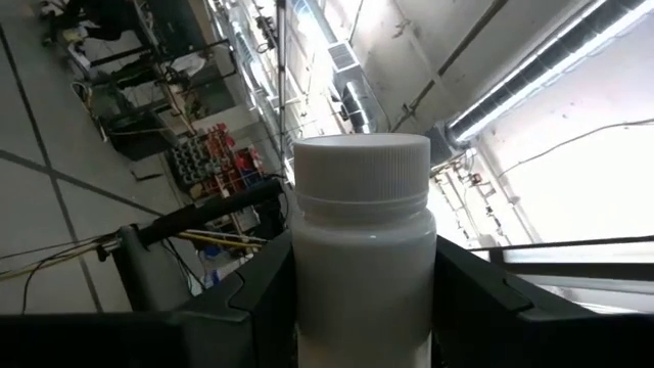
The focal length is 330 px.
Seen from the camera, pixel (171, 263) lies at a depth of 0.966 metres.
Seen from the camera, pixel (484, 331) lies at a depth of 0.067 metres.
Seen from the camera, pixel (546, 201) lies at a depth of 2.305 metres.
